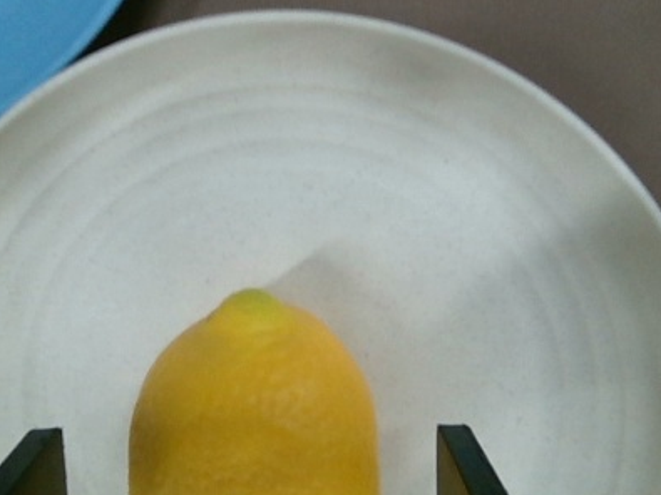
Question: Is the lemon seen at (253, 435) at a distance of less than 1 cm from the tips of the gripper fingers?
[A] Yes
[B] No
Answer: [B] No

